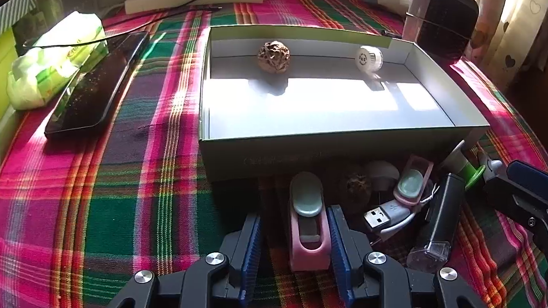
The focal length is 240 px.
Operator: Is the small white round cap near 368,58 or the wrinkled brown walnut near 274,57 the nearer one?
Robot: wrinkled brown walnut
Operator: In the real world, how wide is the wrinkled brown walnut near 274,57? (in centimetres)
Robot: 2.9
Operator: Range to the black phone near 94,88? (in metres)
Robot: 0.157
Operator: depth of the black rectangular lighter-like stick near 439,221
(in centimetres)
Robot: 11.3
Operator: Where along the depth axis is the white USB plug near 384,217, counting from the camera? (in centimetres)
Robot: 12.1
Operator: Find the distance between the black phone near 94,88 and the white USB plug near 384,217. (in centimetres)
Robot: 25.0
